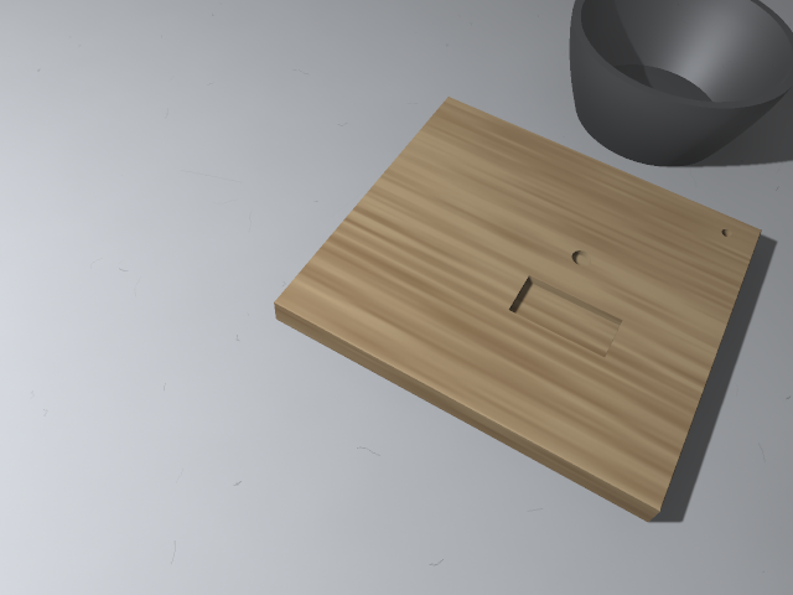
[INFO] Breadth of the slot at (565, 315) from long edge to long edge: 22 mm
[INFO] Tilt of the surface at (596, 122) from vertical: 20°
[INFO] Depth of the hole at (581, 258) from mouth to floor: 3 mm
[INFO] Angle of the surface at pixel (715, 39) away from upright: 17°
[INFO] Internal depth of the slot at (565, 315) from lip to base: 4 mm
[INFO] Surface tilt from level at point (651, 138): 72°
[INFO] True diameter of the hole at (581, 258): 9 mm
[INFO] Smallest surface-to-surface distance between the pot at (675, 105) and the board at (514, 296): 18 mm
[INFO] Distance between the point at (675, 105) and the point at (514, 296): 119 mm
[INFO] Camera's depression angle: 55°
